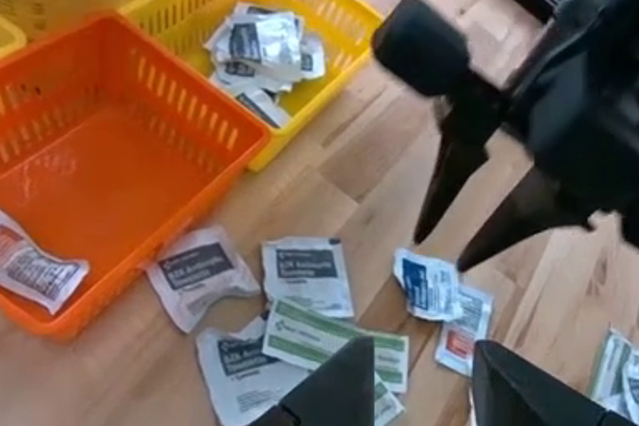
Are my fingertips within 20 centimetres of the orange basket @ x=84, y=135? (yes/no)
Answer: No
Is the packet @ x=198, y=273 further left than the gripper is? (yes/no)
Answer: Yes
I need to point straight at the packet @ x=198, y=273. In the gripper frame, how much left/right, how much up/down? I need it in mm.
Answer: It's 109 millimetres left and 43 millimetres down.
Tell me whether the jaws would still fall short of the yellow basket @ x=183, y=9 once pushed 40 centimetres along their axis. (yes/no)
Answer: No
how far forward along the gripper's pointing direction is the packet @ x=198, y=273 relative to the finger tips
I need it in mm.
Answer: 183 millimetres forward.
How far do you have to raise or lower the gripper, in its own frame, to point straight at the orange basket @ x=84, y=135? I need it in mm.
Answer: Shift 28 millimetres up.
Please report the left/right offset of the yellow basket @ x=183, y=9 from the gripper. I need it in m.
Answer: Roughly 0.132 metres left.
